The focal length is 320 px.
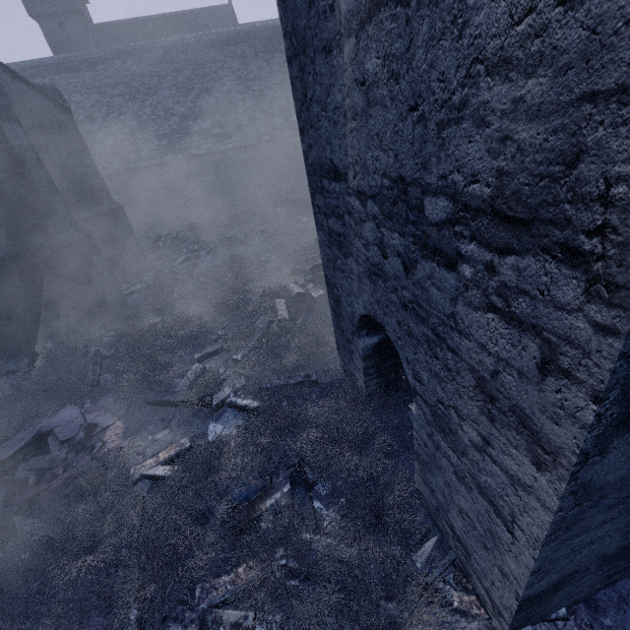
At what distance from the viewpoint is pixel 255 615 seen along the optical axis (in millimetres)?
2721

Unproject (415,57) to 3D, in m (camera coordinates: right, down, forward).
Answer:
(0.45, -1.14, 1.40)

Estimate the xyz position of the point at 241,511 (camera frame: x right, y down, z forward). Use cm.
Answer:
(-79, 212, 341)

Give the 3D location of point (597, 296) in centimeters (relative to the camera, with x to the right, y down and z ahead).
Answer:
(86, -6, 96)

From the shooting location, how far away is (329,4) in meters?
2.00

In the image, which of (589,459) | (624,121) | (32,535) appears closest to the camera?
(624,121)

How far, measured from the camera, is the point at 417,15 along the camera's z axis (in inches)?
51.8

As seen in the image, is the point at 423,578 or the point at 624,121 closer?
the point at 624,121

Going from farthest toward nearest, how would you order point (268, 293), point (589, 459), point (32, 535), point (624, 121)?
point (268, 293) > point (32, 535) > point (589, 459) > point (624, 121)

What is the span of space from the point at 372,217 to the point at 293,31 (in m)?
1.87

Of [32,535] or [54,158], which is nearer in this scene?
[32,535]

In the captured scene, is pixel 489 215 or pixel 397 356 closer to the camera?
pixel 489 215

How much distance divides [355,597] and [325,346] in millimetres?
3463

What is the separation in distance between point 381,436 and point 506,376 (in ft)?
8.47

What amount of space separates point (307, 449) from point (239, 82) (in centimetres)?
2238

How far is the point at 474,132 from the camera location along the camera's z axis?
122 centimetres

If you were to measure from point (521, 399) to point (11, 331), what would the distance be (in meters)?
8.86

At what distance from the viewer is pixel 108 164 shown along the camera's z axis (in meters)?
16.8

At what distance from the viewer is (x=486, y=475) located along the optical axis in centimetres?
188

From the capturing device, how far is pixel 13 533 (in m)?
3.66

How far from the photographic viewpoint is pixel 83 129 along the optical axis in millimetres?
17359

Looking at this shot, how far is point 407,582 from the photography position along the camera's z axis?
268cm

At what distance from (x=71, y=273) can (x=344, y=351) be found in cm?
622
